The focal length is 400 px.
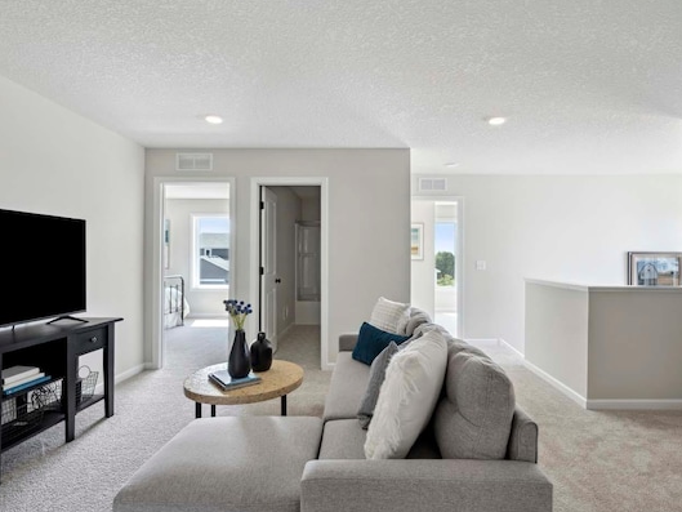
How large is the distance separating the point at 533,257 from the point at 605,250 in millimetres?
1022

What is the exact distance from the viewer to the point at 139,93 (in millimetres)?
2948

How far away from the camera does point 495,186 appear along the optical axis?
5703 mm

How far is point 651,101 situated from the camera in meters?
2.98

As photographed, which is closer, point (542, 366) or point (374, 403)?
point (374, 403)

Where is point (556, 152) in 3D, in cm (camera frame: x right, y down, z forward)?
(244, -117, 451)

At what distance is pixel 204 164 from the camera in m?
4.45

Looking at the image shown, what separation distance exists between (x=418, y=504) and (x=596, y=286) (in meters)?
2.88

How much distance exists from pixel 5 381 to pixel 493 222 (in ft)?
17.8

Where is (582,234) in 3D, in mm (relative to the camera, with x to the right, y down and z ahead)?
(3429, -313, 5643)

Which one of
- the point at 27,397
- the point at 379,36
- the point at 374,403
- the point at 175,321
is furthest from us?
the point at 175,321

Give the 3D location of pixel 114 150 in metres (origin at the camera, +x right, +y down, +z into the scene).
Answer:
(-2.17, -1.01, 3.90)

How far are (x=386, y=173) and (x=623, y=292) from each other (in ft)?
8.06

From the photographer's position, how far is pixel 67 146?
3.31 m

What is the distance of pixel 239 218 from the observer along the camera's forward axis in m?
4.43

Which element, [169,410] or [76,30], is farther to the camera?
[169,410]

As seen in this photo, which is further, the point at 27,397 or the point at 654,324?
the point at 654,324

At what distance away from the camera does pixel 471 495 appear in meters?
1.19

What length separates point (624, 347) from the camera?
10.9ft

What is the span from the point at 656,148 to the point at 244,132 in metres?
4.33

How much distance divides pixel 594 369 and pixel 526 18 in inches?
110

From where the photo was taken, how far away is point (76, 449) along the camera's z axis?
2580 mm

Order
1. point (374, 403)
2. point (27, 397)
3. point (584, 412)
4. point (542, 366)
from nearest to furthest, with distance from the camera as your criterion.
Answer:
1. point (374, 403)
2. point (27, 397)
3. point (584, 412)
4. point (542, 366)
